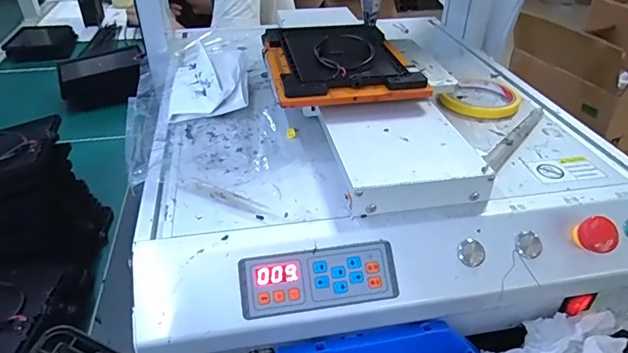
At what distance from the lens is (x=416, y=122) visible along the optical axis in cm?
43.4

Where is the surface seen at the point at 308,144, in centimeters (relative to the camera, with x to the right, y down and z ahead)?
(-0.5, -3.2, 45.1)

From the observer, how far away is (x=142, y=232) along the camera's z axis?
0.343m

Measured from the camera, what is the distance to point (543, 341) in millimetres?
371

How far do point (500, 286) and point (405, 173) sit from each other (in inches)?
4.55

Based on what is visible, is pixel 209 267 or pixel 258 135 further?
pixel 258 135

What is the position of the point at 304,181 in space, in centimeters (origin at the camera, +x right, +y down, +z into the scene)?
(-0.8, 0.4, 40.1)

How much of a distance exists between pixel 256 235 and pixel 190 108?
0.689 ft

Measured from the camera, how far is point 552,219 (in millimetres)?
375

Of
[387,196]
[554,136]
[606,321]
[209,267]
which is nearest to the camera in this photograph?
[209,267]

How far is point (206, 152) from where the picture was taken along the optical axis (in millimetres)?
438

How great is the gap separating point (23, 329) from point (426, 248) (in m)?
0.367

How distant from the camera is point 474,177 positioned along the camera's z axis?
0.364 m

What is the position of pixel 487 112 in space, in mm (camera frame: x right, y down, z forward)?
(192, -71, 496)

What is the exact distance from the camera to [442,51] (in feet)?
2.254

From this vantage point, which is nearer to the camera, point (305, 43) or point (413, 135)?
point (413, 135)

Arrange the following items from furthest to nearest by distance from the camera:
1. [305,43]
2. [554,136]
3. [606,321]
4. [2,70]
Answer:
[2,70]
[305,43]
[554,136]
[606,321]

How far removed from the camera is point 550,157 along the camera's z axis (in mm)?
438

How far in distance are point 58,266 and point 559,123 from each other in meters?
0.563

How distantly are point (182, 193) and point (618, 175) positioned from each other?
1.292ft

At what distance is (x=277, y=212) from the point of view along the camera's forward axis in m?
0.363

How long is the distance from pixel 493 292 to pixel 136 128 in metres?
0.379

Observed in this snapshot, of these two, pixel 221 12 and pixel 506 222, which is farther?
pixel 221 12
